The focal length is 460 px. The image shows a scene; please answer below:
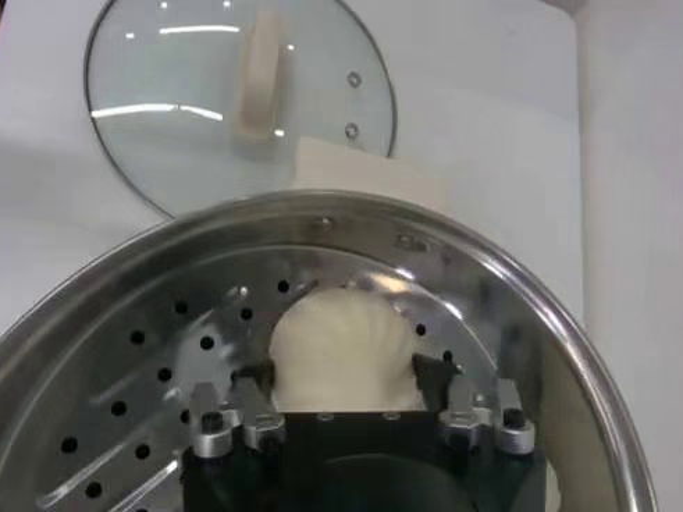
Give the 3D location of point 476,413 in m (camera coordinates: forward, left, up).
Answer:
(0.164, -0.048, -0.056)

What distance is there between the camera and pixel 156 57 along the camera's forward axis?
0.41 metres

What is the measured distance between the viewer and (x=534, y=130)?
1.758 feet

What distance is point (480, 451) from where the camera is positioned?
0.494ft

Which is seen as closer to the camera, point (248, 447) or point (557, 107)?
point (248, 447)

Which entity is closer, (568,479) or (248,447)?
(248,447)

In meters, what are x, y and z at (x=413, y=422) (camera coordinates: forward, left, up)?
(0.160, -0.025, -0.058)

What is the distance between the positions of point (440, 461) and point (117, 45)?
0.42 metres

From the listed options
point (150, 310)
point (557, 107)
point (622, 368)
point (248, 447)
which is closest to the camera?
point (248, 447)

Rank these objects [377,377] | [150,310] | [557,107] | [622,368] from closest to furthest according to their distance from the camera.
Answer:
1. [377,377]
2. [150,310]
3. [622,368]
4. [557,107]

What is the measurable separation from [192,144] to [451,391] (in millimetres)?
316

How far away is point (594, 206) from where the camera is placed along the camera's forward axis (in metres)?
0.54

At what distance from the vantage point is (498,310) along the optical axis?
0.814 ft

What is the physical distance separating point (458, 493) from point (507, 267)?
0.12 meters

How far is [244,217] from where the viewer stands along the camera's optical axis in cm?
22.0

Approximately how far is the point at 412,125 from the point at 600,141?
0.779 ft

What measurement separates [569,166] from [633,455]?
39.7 cm

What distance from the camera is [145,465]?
21.6 cm

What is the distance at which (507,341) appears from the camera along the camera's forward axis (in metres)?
0.27

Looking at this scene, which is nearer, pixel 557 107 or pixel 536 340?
pixel 536 340

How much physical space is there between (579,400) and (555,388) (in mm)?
26

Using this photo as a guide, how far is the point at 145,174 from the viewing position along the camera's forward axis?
0.38 metres

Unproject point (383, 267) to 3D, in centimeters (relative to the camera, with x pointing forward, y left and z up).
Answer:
(25.3, -2.3, -0.7)
